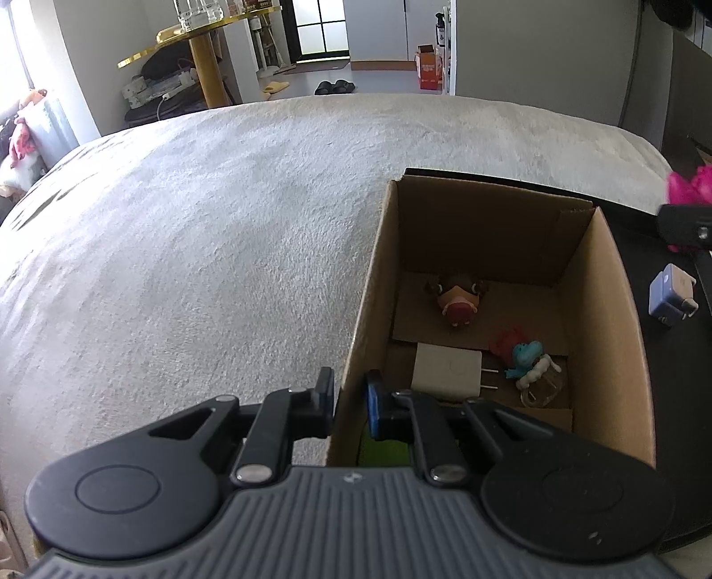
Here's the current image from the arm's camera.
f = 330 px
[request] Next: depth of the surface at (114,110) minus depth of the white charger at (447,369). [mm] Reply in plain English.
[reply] Relative to the white charger at (447,369), the surface at (114,110) is further back by 839 millimeters.
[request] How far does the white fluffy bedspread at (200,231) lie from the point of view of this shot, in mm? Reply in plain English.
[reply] The camera sees the white fluffy bedspread at (200,231) at a depth of 341 millimeters.
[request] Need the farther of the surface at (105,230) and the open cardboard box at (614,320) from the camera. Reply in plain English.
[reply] Comparing how far the surface at (105,230) and the open cardboard box at (614,320) are from the camera, the farther is the surface at (105,230).
